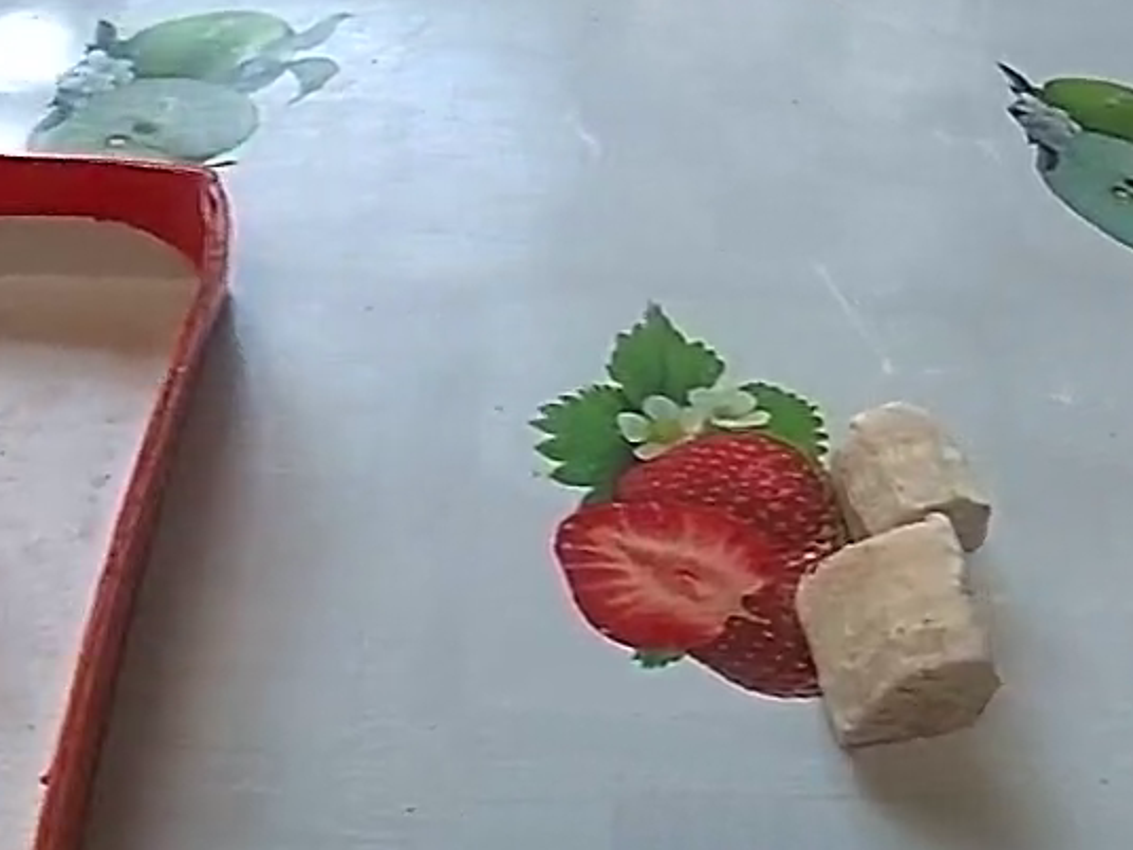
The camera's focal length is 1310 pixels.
**Scanning this image right to left, as in Arabic, would you reach the beige chunk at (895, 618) before or after the centre?
A: before
B: after**
A: before

**Seen through the front of a slide of this image, which side holds the beige chunk, right or left?
A: right
B: left**
A: right

